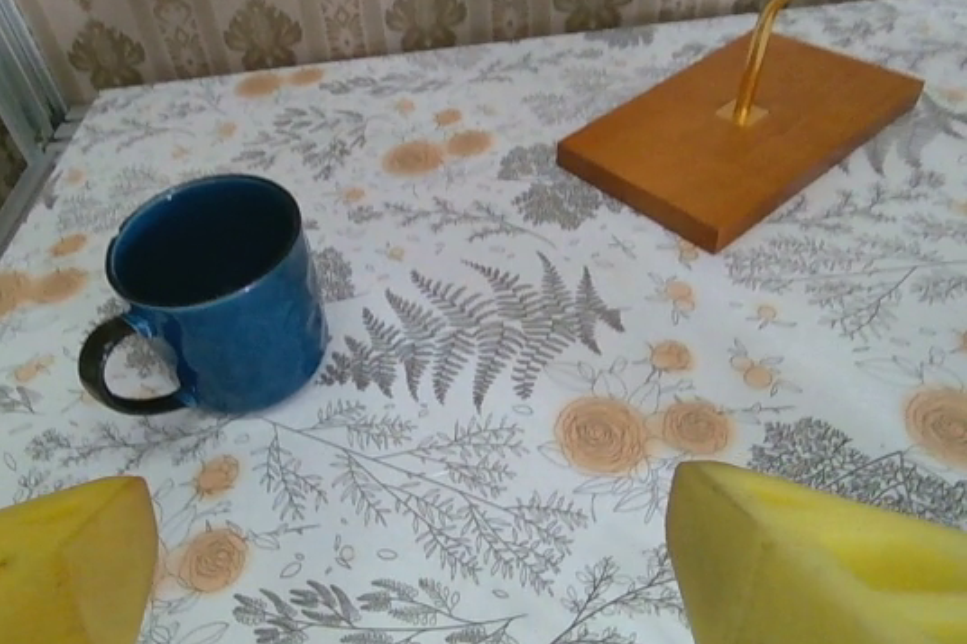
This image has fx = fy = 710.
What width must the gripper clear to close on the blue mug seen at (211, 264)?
roughly 9cm
